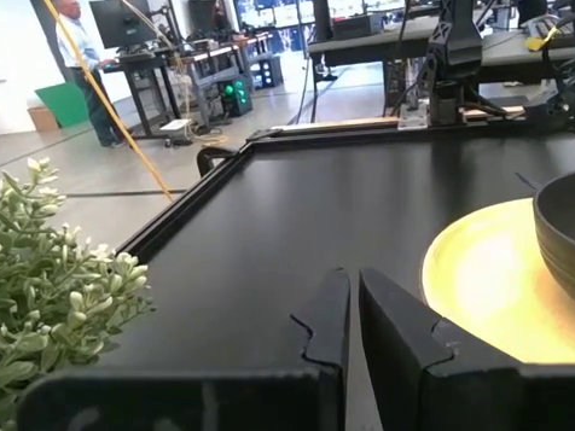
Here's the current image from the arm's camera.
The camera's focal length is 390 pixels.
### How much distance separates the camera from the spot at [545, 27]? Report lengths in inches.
About 39.1 in.

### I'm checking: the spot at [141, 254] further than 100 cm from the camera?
No

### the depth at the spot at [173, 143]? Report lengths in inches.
I'd estimate 169.9 in.

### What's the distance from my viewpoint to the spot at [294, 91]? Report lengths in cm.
I'd say 517.2 cm.

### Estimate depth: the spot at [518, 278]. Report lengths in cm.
Around 29.8 cm.

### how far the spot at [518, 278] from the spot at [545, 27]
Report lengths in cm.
102.6 cm

